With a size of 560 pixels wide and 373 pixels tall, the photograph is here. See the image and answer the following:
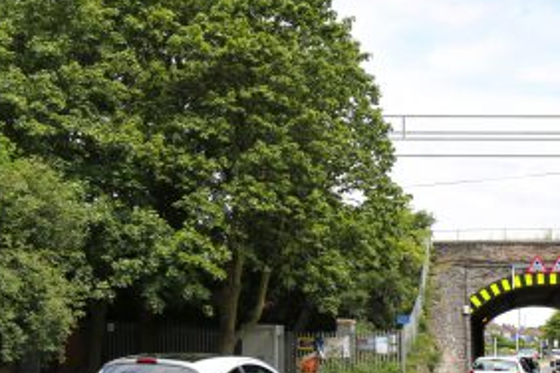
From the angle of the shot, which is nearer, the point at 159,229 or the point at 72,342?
the point at 159,229

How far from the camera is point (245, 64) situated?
28.7 metres

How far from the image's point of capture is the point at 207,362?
10501 mm

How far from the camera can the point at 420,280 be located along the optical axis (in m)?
45.0

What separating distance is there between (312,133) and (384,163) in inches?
165

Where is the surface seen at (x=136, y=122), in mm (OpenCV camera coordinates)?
(-4179, -1886, 28811)

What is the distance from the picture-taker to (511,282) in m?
45.1

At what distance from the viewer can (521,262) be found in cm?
4536

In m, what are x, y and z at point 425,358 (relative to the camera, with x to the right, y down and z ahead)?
(5.90, 7.07, 42.24)

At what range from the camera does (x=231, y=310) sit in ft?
106

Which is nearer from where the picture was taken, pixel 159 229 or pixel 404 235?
pixel 159 229

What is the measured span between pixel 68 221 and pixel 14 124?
25.2ft

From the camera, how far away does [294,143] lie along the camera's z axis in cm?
2910

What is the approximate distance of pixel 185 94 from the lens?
29755 mm

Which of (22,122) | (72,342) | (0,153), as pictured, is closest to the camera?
(0,153)

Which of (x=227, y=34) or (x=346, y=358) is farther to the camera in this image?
(x=346, y=358)

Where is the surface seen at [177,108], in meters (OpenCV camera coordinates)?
(-3.08, -2.37, 29.99)

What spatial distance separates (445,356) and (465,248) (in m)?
4.77

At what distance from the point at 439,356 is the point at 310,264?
14591 mm

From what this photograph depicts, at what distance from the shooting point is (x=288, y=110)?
96.9 feet

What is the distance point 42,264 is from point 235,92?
32.3ft

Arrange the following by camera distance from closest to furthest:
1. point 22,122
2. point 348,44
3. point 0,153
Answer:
point 0,153, point 22,122, point 348,44

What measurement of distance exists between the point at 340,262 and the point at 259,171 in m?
4.31
